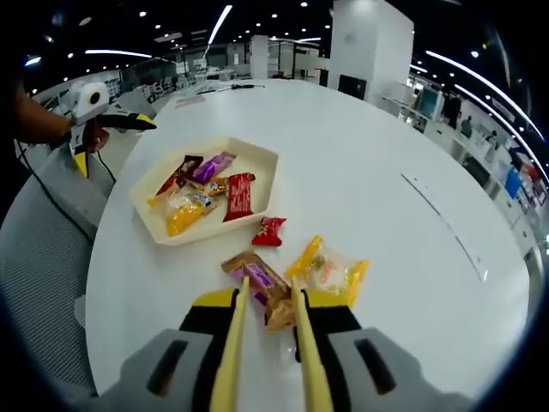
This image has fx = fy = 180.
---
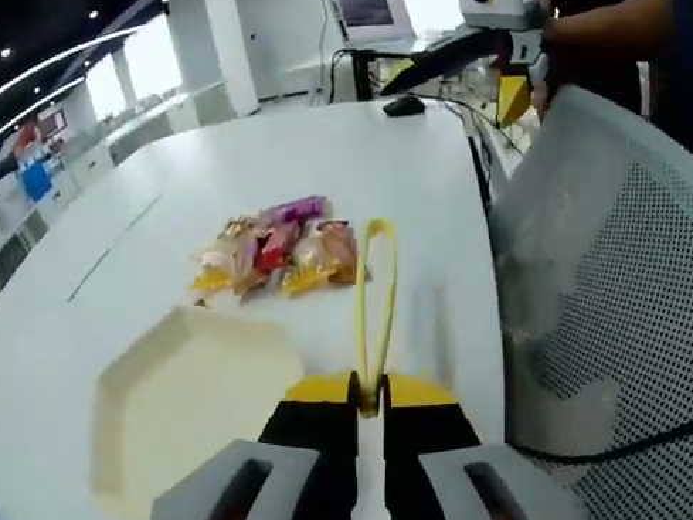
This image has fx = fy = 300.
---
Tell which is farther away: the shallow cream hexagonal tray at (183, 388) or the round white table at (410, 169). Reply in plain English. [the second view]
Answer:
That would be the round white table.
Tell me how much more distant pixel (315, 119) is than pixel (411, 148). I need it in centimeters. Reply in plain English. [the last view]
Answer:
20.6 cm, approximately.
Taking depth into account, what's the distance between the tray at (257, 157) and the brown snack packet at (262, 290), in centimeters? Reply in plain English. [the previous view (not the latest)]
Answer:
20.2 cm or so.
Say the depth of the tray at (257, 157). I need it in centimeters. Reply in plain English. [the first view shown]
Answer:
About 27.3 cm.
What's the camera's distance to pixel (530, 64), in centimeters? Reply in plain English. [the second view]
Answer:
I'd estimate 17.3 cm.
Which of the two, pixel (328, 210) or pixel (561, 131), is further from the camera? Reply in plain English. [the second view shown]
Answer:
The farther one is pixel (328, 210).
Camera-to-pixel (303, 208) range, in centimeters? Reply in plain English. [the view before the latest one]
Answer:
Depth: 23.1 cm.
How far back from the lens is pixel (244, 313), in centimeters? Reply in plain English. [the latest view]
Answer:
Somewhere near 26.3 cm.
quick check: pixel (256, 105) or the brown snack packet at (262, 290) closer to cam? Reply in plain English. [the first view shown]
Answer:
The brown snack packet at (262, 290) is closer.
